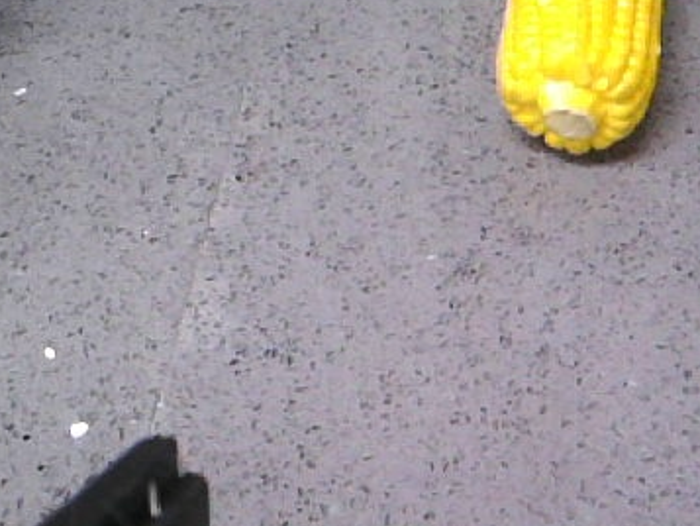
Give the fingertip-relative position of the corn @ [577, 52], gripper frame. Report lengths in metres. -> right by 0.036 metres; up by 0.020 metres; forward by 0.192 metres
